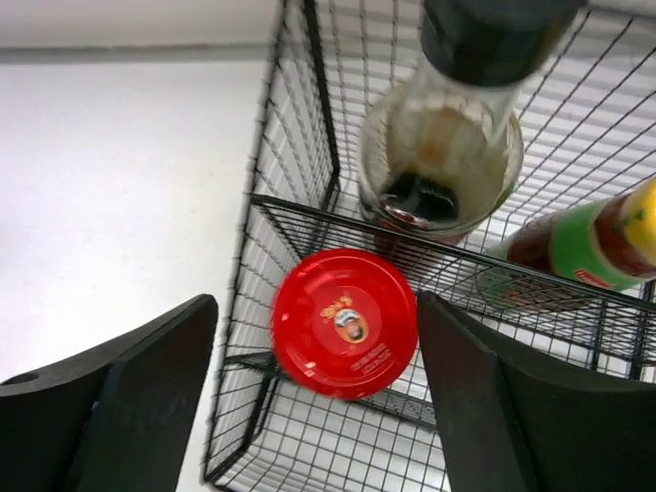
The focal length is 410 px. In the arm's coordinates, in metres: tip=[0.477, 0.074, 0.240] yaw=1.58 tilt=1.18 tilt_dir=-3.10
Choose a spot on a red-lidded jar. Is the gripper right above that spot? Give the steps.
Red-lidded jar: at (343, 323)
Where the gripper would land: (325, 313)
Error right in the picture ~ 0.008 m
Error up in the picture ~ -0.005 m
Picture right, in the arm's axes = (cos(yaw), sin(yaw)) = (cos(1.58), sin(1.58)) = (-0.009, 1.000)
Picture up, in the arm's axes = (-sin(yaw), cos(yaw)) = (-1.000, -0.009)
Move = error right * picture right + error up * picture up = 0.008 * (-0.009, 1.000) + (-0.005) * (-1.000, -0.009) = (0.005, 0.008) m
Goal = tip + move = (0.477, 0.074) + (0.005, 0.008) = (0.482, 0.082) m
Distance to move = sqrt(0.005**2 + 0.008**2) = 0.009 m
Lined up (within 0.02 m)? 0.009 < 0.02, so yes
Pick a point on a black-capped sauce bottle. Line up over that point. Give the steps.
Black-capped sauce bottle: at (441, 154)
Where the gripper would land: (325, 313)
Error right in the picture ~ 0.046 m
Error up in the picture ~ 0.045 m
Picture right, in the arm's axes = (cos(yaw), sin(yaw)) = (cos(1.58), sin(1.58)) = (-0.009, 1.000)
Picture up, in the arm's axes = (-sin(yaw), cos(yaw)) = (-1.000, -0.009)
Move = error right * picture right + error up * picture up = 0.046 * (-0.009, 1.000) + 0.045 * (-1.000, -0.009) = (-0.045, 0.046) m
Goal = tip + move = (0.477, 0.074) + (-0.045, 0.046) = (0.432, 0.120) m
Distance to move = sqrt((-0.045)**2 + 0.046**2) = 0.064 m
Lined up already (within 0.02 m)? 0.064 >= 0.02, so no
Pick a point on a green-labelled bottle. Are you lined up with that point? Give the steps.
Green-labelled bottle: at (584, 246)
Where the gripper would land: (325, 313)
Error right in the picture ~ 0.108 m
Error up in the picture ~ 0.022 m
Picture right, in the arm's axes = (cos(yaw), sin(yaw)) = (cos(1.58), sin(1.58)) = (-0.009, 1.000)
Picture up, in the arm's axes = (-sin(yaw), cos(yaw)) = (-1.000, -0.009)
Move = error right * picture right + error up * picture up = 0.108 * (-0.009, 1.000) + 0.022 * (-1.000, -0.009) = (-0.023, 0.108) m
Goal = tip + move = (0.477, 0.074) + (-0.023, 0.108) = (0.454, 0.182) m
Distance to move = sqrt((-0.023)**2 + 0.108**2) = 0.110 m
Lined up (within 0.02 m)? 0.110 >= 0.02, so no
